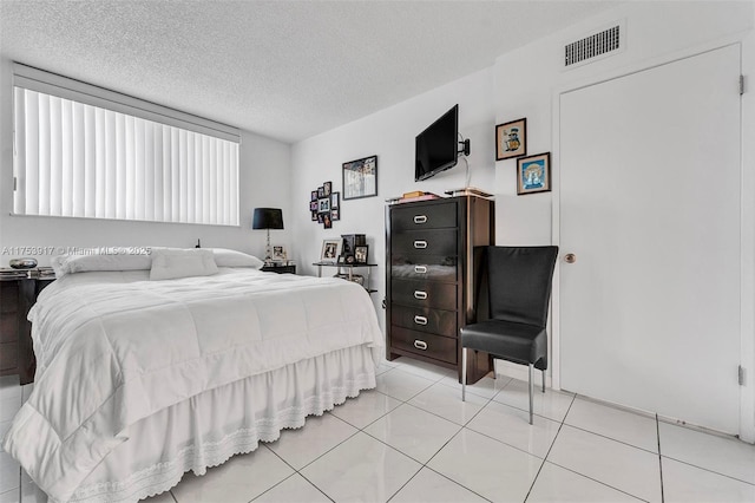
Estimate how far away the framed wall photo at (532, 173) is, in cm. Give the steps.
Opposite edges: (534, 154), (534, 193)
True size ≈ 29.7 cm
Size in the image = 193 - 154 = 39 px
Focal length ≈ 320 px
Depth = focal length * true size / size in the image = 320 * 29.7 / 39 = 243.7 cm
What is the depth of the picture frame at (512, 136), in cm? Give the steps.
Opposite edges: (511, 120), (511, 158)
True size ≈ 30.7 cm
Size in the image = 158 - 120 = 38 px
Depth = focal length * true size / size in the image = 320 * 30.7 / 38 = 258.5 cm
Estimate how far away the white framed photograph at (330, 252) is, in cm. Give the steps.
Opposite edges: (330, 239), (330, 263)
True size ≈ 29.9 cm
Size in the image = 263 - 239 = 24 px
Depth = focal length * true size / size in the image = 320 * 29.9 / 24 = 398.7 cm
